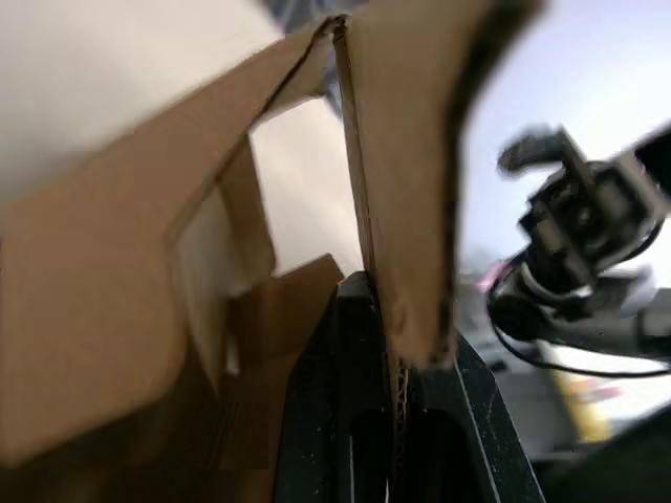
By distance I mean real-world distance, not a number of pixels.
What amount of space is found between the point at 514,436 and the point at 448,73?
50 millimetres

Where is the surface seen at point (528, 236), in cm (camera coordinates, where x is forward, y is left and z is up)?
(24.1, -11.3, 0.7)

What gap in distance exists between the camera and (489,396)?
6.3cm

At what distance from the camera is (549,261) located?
0.773ft

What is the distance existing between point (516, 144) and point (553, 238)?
0.188 feet

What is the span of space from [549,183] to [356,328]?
213 millimetres

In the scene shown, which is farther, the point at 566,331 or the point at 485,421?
the point at 566,331

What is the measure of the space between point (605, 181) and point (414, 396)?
8.23 inches

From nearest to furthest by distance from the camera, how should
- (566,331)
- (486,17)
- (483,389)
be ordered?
(486,17)
(483,389)
(566,331)

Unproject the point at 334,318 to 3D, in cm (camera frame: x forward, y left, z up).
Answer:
(7.3, 0.0, -1.2)

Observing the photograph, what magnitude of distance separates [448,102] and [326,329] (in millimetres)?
42

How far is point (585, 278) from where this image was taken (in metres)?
0.23

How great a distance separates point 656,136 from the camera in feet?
0.73

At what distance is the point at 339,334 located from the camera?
2.75 inches

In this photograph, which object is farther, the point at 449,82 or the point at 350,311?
the point at 350,311

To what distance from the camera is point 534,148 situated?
0.23 m

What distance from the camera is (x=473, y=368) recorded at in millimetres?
67

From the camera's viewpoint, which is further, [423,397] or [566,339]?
[566,339]

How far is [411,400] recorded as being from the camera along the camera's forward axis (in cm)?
6.2

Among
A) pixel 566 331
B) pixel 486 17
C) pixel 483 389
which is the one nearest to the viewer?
pixel 486 17

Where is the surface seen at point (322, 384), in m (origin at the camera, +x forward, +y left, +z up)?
(0.063, 0.002, -0.021)

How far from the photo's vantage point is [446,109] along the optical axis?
5.0 cm
